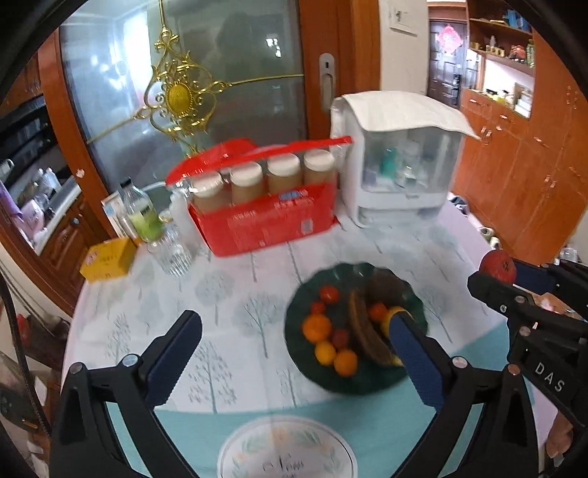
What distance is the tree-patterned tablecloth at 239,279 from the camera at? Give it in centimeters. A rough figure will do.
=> 44cm
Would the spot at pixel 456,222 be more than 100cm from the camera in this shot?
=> no
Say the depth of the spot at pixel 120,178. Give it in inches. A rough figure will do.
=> 19in
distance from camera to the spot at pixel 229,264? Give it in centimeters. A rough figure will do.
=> 47cm
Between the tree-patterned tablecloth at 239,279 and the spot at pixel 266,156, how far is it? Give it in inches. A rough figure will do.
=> 10in
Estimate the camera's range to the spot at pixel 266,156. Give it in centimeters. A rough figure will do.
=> 35cm
